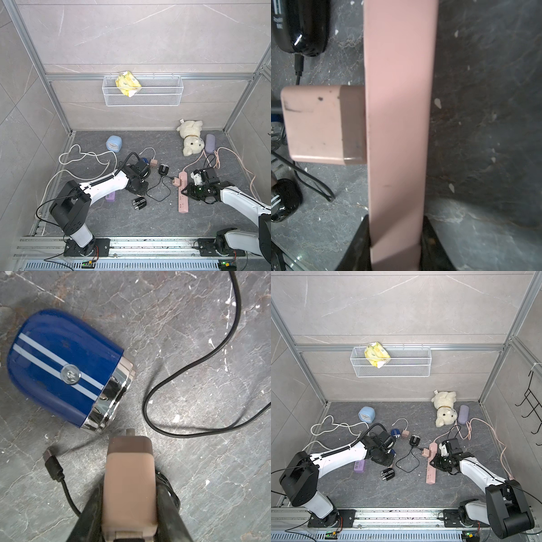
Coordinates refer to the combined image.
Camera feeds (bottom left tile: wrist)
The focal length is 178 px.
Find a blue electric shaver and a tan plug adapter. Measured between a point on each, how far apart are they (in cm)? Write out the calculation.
Blue electric shaver: at (66, 368), depth ≈ 9.8 cm
Tan plug adapter: at (129, 464), depth ≈ 9.3 cm
Difference in the image plane ≈ 5.9 cm
Depth difference = 9.8 - 9.3 = 0.5 cm
Straight-line distance = √(difference in the image plane² + depth difference²) = √(5.9² + 0.5²) = 5.9 cm
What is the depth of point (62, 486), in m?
0.148
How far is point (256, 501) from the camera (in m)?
0.189
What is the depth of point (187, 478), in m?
0.167
